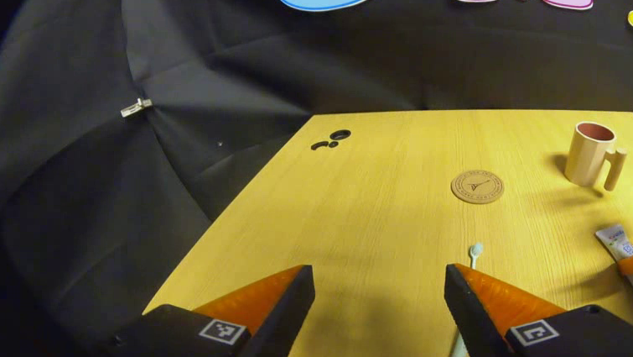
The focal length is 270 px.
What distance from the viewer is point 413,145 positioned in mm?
545

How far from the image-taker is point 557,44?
0.349m

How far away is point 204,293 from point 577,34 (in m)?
0.932

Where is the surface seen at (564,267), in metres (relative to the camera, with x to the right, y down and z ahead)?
(0.289, 0.142, 0.207)

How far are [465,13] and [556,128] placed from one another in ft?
1.270

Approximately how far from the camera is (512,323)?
7.0cm

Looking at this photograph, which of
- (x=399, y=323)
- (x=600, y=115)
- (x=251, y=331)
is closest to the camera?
(x=251, y=331)

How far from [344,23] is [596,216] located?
66.2 cm

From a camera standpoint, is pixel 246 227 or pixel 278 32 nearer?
pixel 246 227

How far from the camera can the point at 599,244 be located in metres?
0.196

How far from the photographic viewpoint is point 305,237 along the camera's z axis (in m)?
0.403

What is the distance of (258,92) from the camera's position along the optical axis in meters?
0.713

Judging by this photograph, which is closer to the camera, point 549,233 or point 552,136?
point 549,233

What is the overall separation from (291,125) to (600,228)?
785 millimetres

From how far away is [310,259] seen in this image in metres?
0.363

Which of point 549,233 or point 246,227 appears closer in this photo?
point 549,233

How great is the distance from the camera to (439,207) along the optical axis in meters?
0.379

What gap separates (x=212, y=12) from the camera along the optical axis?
567 mm

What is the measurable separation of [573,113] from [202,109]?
105.9 centimetres

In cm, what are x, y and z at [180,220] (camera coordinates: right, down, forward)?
(-42.0, 15.1, 73.8)

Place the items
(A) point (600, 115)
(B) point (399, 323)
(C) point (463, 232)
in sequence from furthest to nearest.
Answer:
1. (A) point (600, 115)
2. (C) point (463, 232)
3. (B) point (399, 323)

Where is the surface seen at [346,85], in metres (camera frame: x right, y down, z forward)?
(0.071, -0.272, 0.653)

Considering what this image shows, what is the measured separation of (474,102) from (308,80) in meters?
0.440
